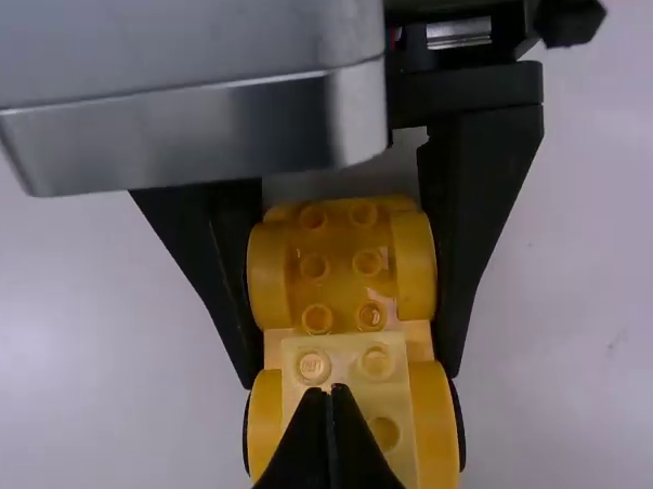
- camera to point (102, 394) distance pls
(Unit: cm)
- 14.7 centimetres or so.
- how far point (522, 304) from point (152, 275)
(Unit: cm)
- ~13.3 centimetres
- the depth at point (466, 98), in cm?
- It's about 9.0 centimetres away.
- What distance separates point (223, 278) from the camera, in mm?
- 110 millimetres, roughly.
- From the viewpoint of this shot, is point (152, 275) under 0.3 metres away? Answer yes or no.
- yes
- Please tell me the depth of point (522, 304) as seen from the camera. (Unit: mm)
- Roughly 141 millimetres from the viewpoint.
